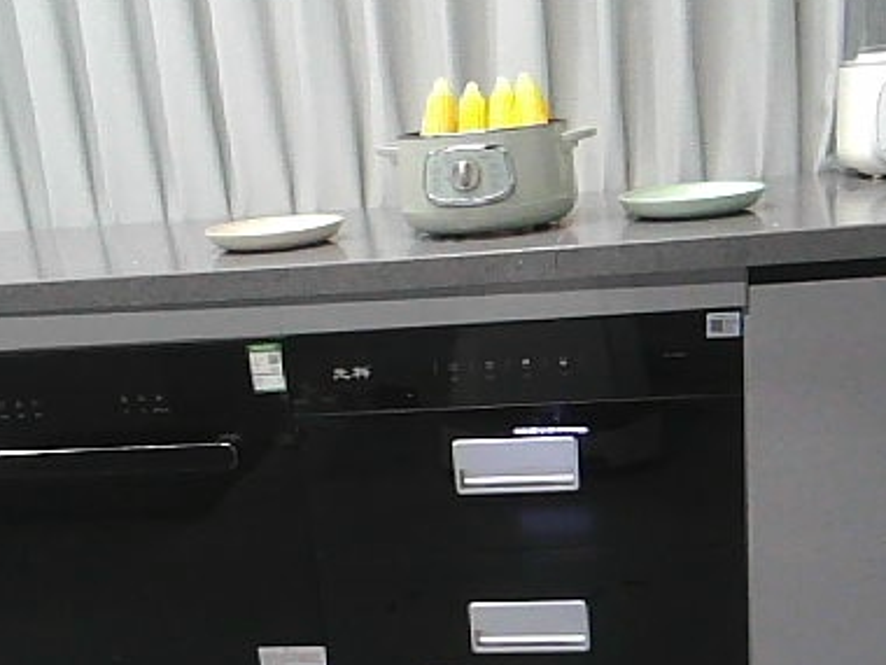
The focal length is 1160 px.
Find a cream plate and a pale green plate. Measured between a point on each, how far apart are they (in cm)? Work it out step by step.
Cream plate: at (271, 232), depth ≈ 156.9 cm
Pale green plate: at (693, 201), depth ≈ 147.6 cm
Gap across the image ≈ 55.4 cm
Depth gap = 156.9 - 147.6 = 9.3 cm
Distance = √(gap across the image² + depth gap²) = √(55.4² + 9.3²) = 56.2 cm
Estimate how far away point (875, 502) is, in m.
1.45
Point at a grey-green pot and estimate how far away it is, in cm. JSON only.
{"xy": [481, 176], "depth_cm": 146.6}
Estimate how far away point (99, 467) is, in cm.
157.8
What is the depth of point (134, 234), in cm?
192.6
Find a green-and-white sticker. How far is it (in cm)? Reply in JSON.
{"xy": [269, 367], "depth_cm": 150.0}
